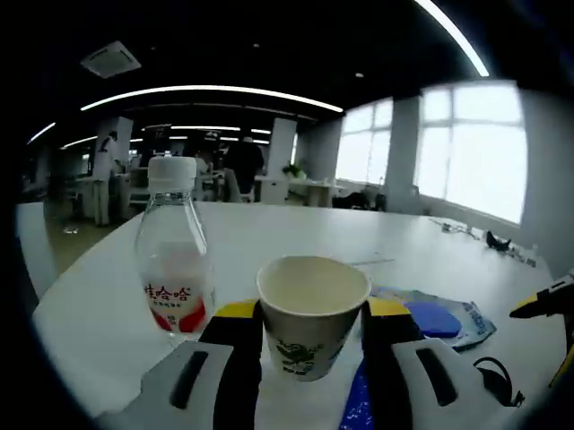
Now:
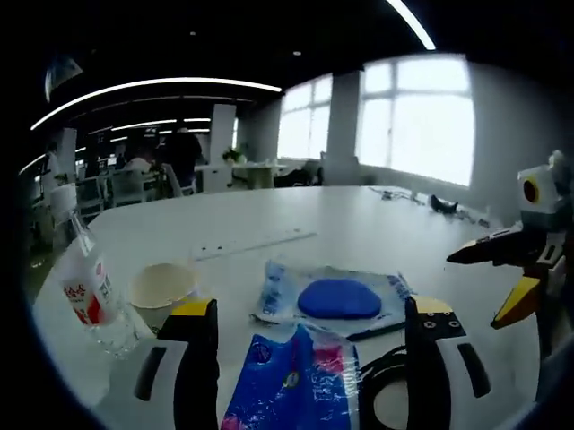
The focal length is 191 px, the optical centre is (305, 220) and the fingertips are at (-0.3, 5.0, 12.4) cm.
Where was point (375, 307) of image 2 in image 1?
[457, 329]
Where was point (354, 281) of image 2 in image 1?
[437, 305]
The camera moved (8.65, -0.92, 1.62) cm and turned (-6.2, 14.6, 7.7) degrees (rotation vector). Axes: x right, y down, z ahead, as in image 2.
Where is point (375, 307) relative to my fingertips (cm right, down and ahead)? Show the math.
Same point in image 1: (457, 329)
Lens distortion: too large to triangulate
Estimated depth ~ 21.5 cm
Right of the camera ~ 8.9 cm
Down from the camera ~ 11.3 cm
From the fingertips = (right, down, depth) - fingertips = (8.9, 11.3, 21.5) - (-0.3, 5.0, 12.4) = (9.2, 6.3, 9.1) cm
Between the fingers? no
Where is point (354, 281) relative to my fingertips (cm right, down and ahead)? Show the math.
Same point in image 1: (437, 305)
Lens distortion: too large to triangulate
Estimated depth ~ 26.6 cm
Right of the camera ~ 7.3 cm
Down from the camera ~ 9.1 cm
From the fingertips = (right, down, depth) - fingertips = (7.3, 9.1, 26.6) - (-0.3, 5.0, 12.4) = (7.6, 4.1, 14.2) cm
Between the fingers? no
